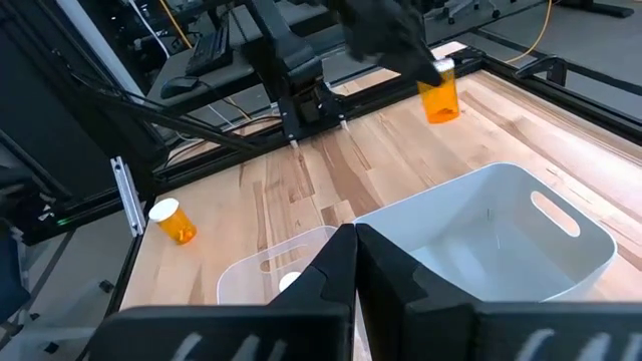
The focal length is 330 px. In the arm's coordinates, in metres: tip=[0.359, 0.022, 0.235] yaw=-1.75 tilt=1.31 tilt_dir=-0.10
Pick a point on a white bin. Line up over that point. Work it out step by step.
White bin: pixel (502, 241)
Going straight down, the gripper lands: below the picture
Error right in the picture ~ 0.118 m
Error up in the picture ~ 0.174 m
Picture right, in the arm's axes = (cos(yaw), sin(yaw)) = (cos(-1.75), sin(-1.75)) = (-0.178, -0.984)
Picture up, in the arm's axes = (-sin(yaw), cos(yaw)) = (0.984, -0.178)
Move = error right * picture right + error up * picture up = 0.118 * (-0.178, -0.984) + 0.174 * (0.984, -0.178) = (0.150, -0.147) m
Goal = tip + move = (0.359, 0.022) + (0.150, -0.147) = (0.509, -0.125) m
Distance to move = sqrt(0.150**2 + (-0.147)**2) = 0.210 m
Lined up before moving (within 0.02 m)? 0.210 >= 0.02, so no
